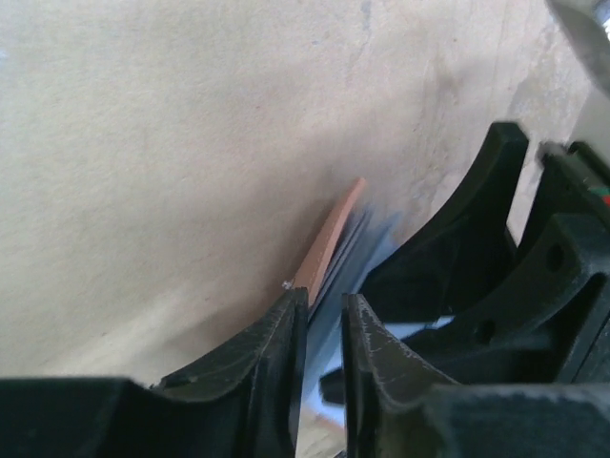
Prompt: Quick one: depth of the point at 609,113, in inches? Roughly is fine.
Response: Around 5 in.

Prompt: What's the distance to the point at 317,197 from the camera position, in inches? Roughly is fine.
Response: Looks like 8 in.

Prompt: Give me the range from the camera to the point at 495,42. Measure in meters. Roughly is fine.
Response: Estimated at 0.26 m.

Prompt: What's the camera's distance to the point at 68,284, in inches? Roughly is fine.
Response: Approximately 6 in.

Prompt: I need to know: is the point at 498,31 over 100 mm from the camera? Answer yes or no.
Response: yes

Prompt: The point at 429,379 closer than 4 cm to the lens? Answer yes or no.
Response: no

